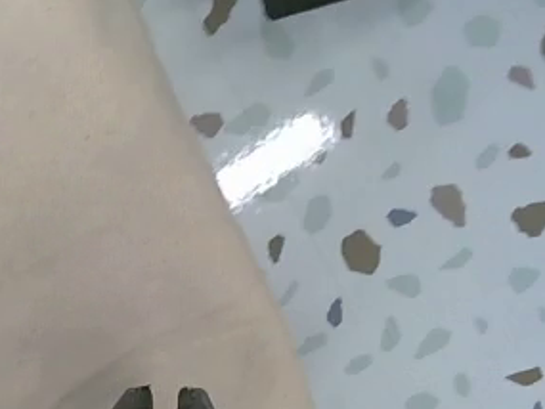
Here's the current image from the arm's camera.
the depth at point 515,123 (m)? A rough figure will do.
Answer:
Approximately 0.30 m.
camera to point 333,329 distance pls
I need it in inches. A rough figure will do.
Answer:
Approximately 11 in.
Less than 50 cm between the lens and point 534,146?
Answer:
Yes.
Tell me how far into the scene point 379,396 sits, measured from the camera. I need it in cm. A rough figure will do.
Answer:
Approximately 30 cm.
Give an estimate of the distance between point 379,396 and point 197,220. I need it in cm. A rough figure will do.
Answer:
Approximately 11 cm.
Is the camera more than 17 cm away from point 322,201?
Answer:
Yes.
